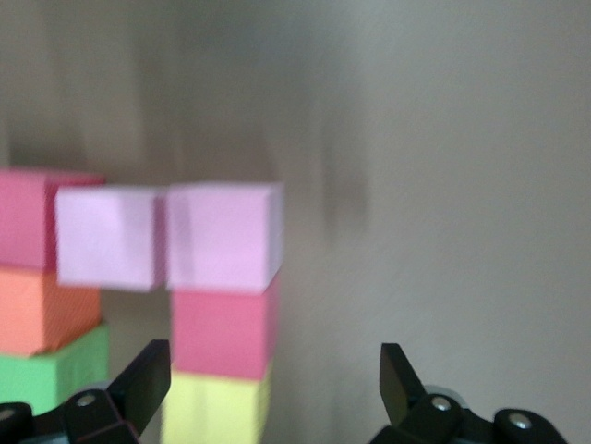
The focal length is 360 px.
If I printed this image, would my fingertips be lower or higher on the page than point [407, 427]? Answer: higher
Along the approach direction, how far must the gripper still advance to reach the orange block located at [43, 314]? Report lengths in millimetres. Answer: 66 mm
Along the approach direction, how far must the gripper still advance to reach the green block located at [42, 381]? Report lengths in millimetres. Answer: 67 mm
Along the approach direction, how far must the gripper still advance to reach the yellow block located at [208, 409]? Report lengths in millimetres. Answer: 58 mm
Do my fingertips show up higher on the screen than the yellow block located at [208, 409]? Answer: yes
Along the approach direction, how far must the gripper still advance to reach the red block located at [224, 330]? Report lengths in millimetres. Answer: 55 mm
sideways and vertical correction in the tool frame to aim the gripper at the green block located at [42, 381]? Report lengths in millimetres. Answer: 160 mm left / 47 mm down
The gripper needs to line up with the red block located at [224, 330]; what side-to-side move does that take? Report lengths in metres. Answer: 0.035 m left
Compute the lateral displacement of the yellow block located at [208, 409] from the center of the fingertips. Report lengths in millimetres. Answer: 47 mm left
